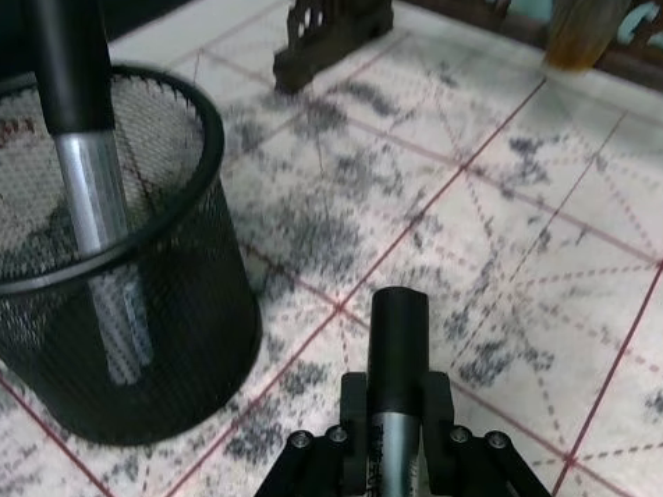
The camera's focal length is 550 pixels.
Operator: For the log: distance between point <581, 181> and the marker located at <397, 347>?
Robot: 14.1 centimeters.
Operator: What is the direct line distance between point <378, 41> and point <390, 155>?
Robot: 9.7 centimeters.
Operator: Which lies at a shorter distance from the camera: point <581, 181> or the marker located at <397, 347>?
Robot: The marker located at <397, 347>.
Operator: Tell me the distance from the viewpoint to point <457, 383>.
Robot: 19.4 centimeters.
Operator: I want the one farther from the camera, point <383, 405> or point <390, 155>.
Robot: Point <390, 155>.
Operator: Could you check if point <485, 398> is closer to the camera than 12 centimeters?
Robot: No.
